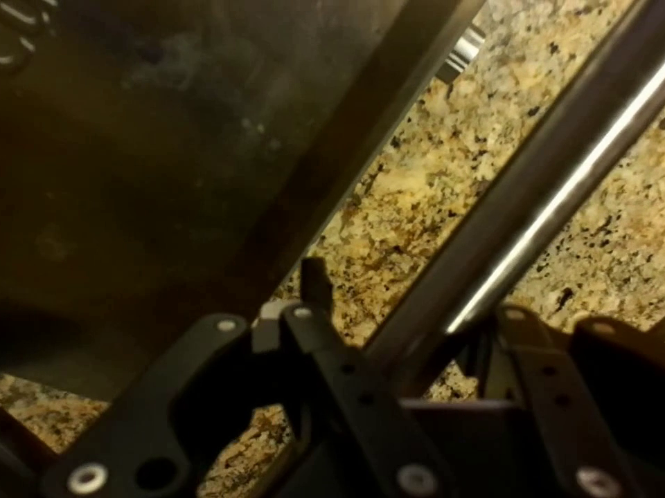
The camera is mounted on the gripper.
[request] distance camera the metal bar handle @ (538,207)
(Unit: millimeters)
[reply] 123 mm
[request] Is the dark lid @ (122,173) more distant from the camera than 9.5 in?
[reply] no
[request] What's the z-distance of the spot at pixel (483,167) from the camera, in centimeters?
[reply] 34.7 cm
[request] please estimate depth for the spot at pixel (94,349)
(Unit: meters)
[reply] 0.161 m
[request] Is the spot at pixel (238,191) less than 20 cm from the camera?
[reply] yes
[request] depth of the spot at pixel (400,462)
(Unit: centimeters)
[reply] 7.5 cm
